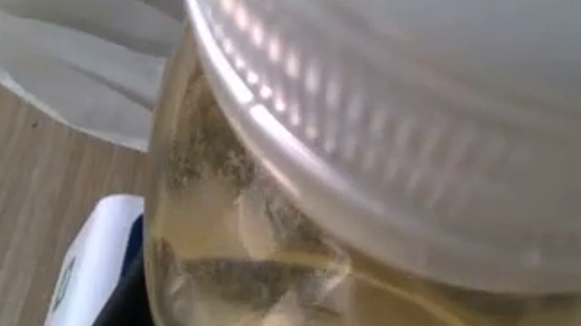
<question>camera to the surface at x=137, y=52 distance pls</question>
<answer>28.3 centimetres.</answer>
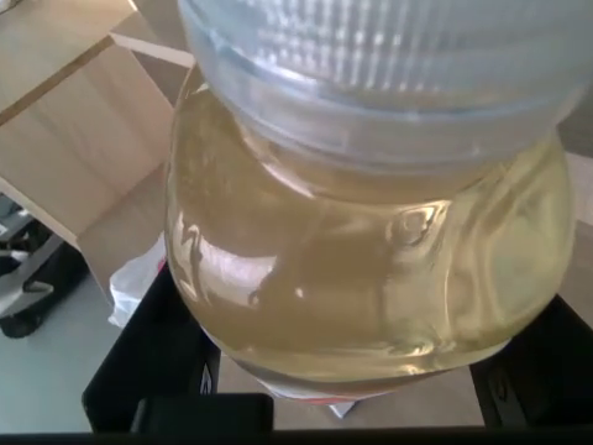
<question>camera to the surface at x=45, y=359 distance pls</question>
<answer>166.7 centimetres.</answer>
